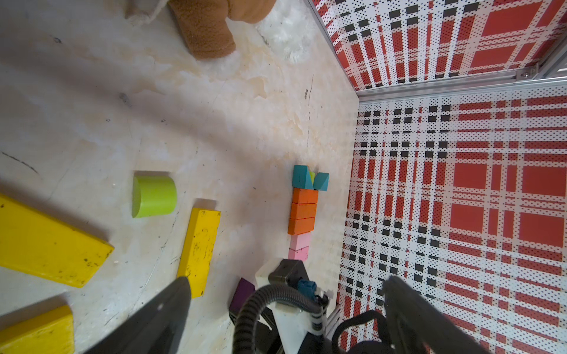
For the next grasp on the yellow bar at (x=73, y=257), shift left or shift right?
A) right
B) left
B
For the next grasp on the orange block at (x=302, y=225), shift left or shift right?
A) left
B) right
B
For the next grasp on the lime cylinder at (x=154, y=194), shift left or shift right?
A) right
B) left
B
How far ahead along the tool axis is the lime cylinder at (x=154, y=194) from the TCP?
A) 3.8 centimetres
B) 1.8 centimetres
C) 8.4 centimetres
C
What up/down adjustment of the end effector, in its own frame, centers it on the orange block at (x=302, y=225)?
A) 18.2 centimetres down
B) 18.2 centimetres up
A
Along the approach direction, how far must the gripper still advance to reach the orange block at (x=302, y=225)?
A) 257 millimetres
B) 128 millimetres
A
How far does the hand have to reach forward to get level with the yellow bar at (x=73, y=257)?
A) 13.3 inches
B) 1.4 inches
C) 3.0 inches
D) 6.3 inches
B
